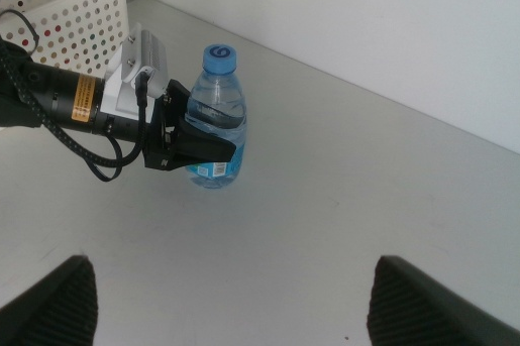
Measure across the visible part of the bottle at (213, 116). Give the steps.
Physical size ≈ 6.0 cm
Edge pixels: (185, 116), (245, 116)
Size in pixels = 245 - 185 = 60 px
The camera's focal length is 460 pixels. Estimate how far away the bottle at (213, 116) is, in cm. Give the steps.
Depth = focal length × physical size / size in pixels = 460 × 6.0 / 60 = 46.0 cm
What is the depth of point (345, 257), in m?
0.466
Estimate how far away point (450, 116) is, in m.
0.597
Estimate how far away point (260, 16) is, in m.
0.712
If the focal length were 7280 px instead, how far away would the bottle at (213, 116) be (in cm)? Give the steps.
Depth = focal length × physical size / size in pixels = 7280 × 6.0 / 60 = 728.0 cm
